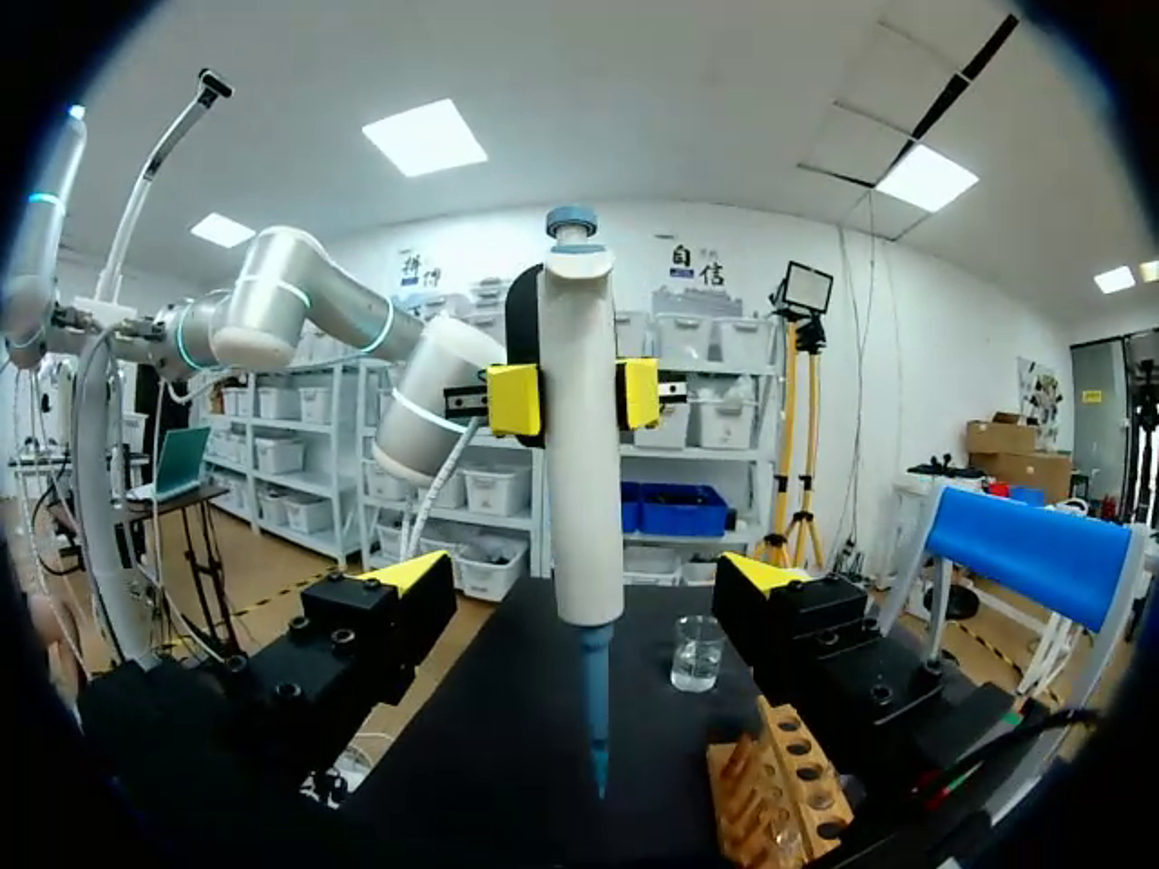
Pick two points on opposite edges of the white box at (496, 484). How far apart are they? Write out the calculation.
Actual size ≈ 25.4 cm
Edge pixels: (496, 467), (496, 515)
Apparent size = 515 − 467 = 48 px
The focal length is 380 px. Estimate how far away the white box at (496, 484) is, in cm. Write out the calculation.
Distance = focal length × actual size ÷ apparent size = 380 × 25.4 ÷ 48 = 201.1 cm
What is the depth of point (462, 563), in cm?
179.7
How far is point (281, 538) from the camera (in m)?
2.26
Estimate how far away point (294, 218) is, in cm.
212.4
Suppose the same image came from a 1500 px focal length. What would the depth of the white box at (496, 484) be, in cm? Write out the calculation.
Distance = focal length × actual size ÷ apparent size = 1500 × 25.4 ÷ 48 = 793.8 cm
